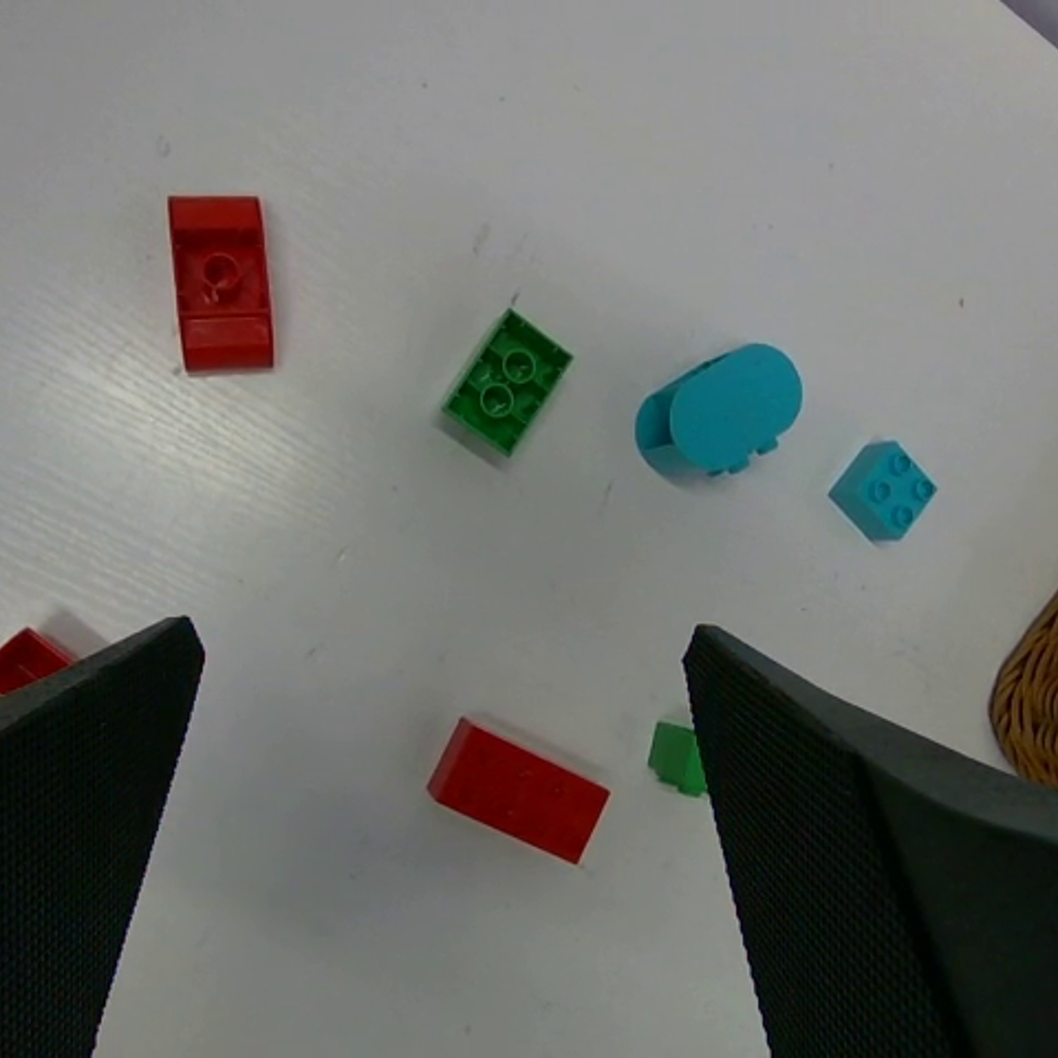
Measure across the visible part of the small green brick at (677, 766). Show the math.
Real size ~ 2.6 cm
Endpoints: (677, 724), (677, 790)
Size in pixels = 790 - 724 = 66 px
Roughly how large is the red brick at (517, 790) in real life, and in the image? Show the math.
Real size ~ 6.6 cm
Endpoints: (443, 753), (593, 828)
Size in pixels = sqrt((593 - 443)**2 + (828 - 753)**2) = 168 px
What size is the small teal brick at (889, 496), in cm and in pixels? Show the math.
Real size ~ 3.6 cm
Endpoints: (853, 460), (913, 521)
Size in pixels = sqrt((913 - 853)**2 + (521 - 460)**2) = 86 px
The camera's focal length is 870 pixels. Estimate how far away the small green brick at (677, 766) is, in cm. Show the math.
Depth = focal length * real size / size in pixels = 870 * 2.6 / 66 = 34.3 cm
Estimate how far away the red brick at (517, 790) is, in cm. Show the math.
Depth = focal length * real size / size in pixels = 870 * 6.6 / 168 = 34.2 cm
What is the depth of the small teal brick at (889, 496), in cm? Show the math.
Depth = focal length * real size / size in pixels = 870 * 3.6 / 86 = 36.4 cm
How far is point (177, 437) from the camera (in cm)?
31.2
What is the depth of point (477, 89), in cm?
34.2
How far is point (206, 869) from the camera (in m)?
0.313
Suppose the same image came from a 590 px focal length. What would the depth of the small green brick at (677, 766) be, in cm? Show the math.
Depth = focal length * real size / size in pixels = 590 * 2.6 / 66 = 23.2 cm
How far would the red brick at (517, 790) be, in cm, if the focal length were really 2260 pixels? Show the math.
Depth = focal length * real size / size in pixels = 2260 * 6.6 / 168 = 88.8 cm
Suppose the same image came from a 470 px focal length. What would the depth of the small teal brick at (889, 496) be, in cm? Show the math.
Depth = focal length * real size / size in pixels = 470 * 3.6 / 86 = 19.7 cm
